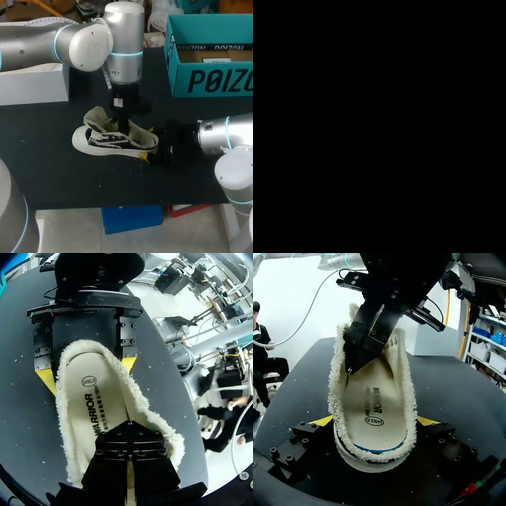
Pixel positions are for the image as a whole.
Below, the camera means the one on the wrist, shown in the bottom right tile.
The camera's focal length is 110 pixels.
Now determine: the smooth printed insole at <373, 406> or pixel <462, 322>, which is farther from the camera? Pixel <462, 322> sits farther back.
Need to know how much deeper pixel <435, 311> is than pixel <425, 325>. By about 100.7 cm.
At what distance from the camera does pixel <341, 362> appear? Roughly 9.5 cm.
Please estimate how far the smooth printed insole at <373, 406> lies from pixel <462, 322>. Approximately 227.0 cm.
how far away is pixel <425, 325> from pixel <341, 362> Roughly 35.4 cm in a straight line.
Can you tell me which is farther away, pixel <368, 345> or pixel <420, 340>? Pixel <420, 340> lies farther out.
